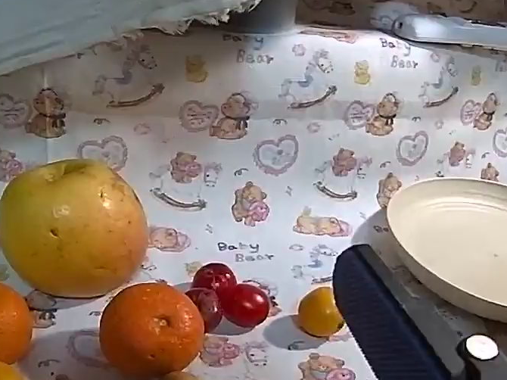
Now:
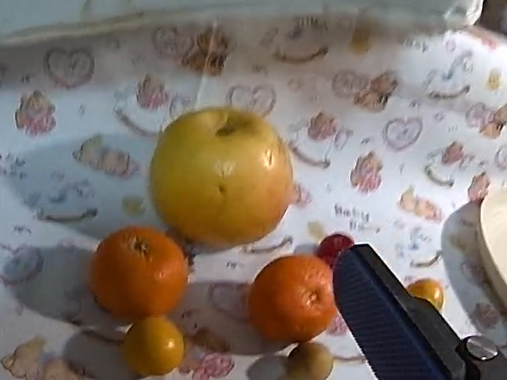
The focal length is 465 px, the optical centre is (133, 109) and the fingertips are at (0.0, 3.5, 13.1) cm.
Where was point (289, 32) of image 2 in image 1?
[118, 77]
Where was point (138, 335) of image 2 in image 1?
out of view
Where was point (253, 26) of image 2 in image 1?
[80, 80]
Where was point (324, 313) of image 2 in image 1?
[181, 339]
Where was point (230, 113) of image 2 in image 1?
[67, 164]
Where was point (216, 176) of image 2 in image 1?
[46, 220]
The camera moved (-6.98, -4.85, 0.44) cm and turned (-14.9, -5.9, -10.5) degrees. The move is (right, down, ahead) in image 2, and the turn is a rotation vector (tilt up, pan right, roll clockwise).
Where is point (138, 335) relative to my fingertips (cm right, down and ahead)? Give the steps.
Match in image 1: out of view, so can't triangulate
Depth by eye ≈ 19.7 cm
Right of the camera ≈ 0.2 cm
Down from the camera ≈ 10.4 cm
Offset = (right, down, depth) - fingertips = (0.2, 10.4, 19.7) - (0.0, 3.5, 13.1) = (0.2, 6.9, 6.6) cm
Between the fingers? no
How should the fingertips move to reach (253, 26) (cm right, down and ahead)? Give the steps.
Match in image 1: (80, 80)
Lens distortion: small
Without the rotation = (80, 80) rotated by (14.9, 5.9, 10.5) degrees = (144, -51)
Shift in x = 144 - 253 = -109 px
Pixels from centre = 144 - 133 = 11 px
Depth = (focal length · move right - pixels from centre · move ahead) / shift = (465 · (-6.98) - 11 · 0.44) / (-109) = (-3245.7 - 4.84) / (-109) = -3250.54 / (-109) = 29.8 cm
Right of the camera ≈ 7.9 cm
Down from the camera ≈ -5.5 cm
Offset = (right, down, depth) - fingertips = (7.9, -5.5, 29.8) - (0.0, 3.5, 13.1) = (7.9, -9.0, 16.7) cm
Between the fingers? no
